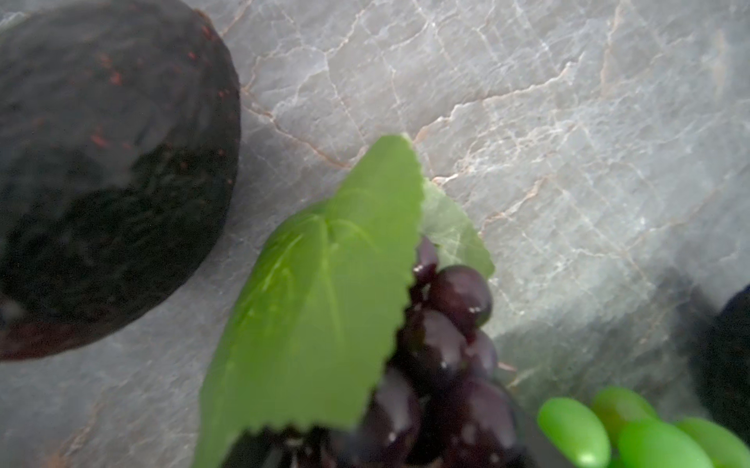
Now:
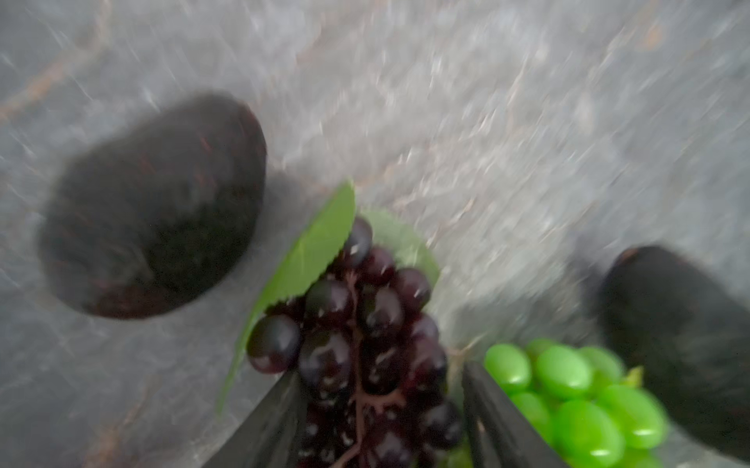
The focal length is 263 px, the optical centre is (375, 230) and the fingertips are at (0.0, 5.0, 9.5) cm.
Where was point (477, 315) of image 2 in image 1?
[529, 343]
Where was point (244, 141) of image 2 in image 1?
[194, 75]
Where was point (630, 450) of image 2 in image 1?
out of view
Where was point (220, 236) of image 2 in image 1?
[154, 235]
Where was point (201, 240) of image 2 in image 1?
[118, 245]
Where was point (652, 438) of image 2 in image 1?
out of view
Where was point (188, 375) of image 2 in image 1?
[148, 396]
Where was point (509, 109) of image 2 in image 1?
[608, 46]
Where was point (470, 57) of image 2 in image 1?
out of view
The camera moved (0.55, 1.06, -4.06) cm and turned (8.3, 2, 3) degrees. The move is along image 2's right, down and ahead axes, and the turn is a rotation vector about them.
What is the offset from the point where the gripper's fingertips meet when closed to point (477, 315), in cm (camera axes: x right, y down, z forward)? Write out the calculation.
Same point in image 1: (529, 343)
Lens distortion: small
Corrected for the turn = (529, 343) rotated by (-8.3, -2, -3) degrees = (535, 380)
Disparity in y = 380 - 315 = 65 px
Pixels from centre = 380 - 230 = 150 px
Depth = (focal length * move down - pixels from centre * move ahead) / disparity = (263 * 1.06 - 150 * (-4.06)) / 65 = (278.78 - (-609)) / 65 = 887.78 / 65 = 13.7 cm
Right of the camera ~ 5.3 cm
Down from the camera ~ 4.2 cm
From the fingertips = (right, down, depth) - fingertips = (5.3, 4.2, 13.7) - (0.0, 5.0, 9.5) = (5.3, -0.8, 4.2) cm
Between the fingers? no
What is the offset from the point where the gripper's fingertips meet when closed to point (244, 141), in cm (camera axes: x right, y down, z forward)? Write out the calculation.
Same point in image 1: (194, 75)
Lens distortion: small
Corrected for the turn = (194, 75) rotated by (-8.3, -2, -3) degrees = (187, 129)
Disparity in x = 187 - 244 = -57 px
Pixels from centre = 187 - 375 = -188 px
Depth = (focal length * move right - pixels from centre * move ahead) / disparity = (263 * 0.55 - (-188) * (-4.06)) / (-57) = (144.65 - 763.28) / (-57) = -618.63 / (-57) = 10.9 cm
Right of the camera ~ -5.5 cm
Down from the camera ~ -3.4 cm
From the fingertips = (right, down, depth) - fingertips = (-5.5, -3.4, 10.9) - (0.0, 5.0, 9.5) = (-5.5, -8.4, 1.4) cm
Between the fingers? no
